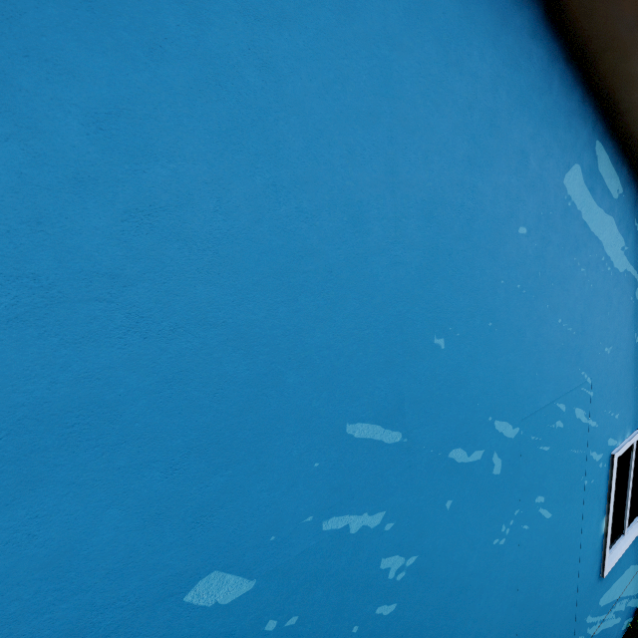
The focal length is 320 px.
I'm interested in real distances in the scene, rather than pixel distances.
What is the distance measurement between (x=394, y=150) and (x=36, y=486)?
63.7 inches

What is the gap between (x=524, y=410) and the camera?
6.81ft

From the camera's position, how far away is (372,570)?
1.54 metres

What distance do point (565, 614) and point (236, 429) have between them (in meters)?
3.84

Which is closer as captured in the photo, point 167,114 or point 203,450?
point 167,114

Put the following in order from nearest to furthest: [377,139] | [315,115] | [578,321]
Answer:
1. [315,115]
2. [377,139]
3. [578,321]

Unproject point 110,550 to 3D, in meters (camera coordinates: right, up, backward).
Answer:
(-0.63, -0.70, -0.96)

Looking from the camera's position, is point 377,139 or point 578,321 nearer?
point 377,139

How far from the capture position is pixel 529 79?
1682mm

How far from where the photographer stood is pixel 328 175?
117cm

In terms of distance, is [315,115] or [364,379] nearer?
[315,115]

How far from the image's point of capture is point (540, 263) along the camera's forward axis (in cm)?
196

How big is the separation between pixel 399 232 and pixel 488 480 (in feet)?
5.42

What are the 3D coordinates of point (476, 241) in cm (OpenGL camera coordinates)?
(80, 39, -162)

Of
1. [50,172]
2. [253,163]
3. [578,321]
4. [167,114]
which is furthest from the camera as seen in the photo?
[578,321]

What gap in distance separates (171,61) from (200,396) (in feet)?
3.21

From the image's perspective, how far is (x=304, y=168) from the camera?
1.12 m

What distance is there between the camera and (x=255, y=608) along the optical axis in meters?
1.24

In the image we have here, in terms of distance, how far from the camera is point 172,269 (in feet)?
3.11

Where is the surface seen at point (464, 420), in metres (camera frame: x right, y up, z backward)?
(0.80, -0.56, -1.76)

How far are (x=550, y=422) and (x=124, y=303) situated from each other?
8.92 feet

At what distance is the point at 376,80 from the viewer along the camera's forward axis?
4.00 feet

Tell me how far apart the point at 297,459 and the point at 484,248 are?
1386 millimetres
